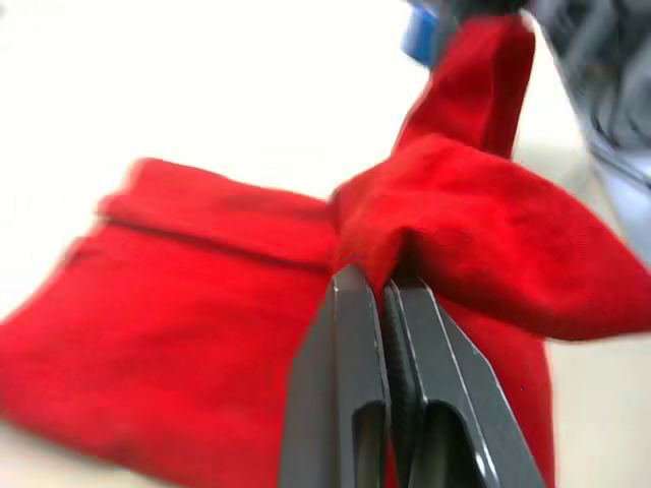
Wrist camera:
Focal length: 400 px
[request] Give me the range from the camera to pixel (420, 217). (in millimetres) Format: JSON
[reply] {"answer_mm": 85}
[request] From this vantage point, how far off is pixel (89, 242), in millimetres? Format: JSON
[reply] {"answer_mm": 211}
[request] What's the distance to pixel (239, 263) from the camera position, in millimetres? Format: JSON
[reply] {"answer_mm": 207}
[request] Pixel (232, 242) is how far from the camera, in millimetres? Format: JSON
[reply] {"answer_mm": 213}
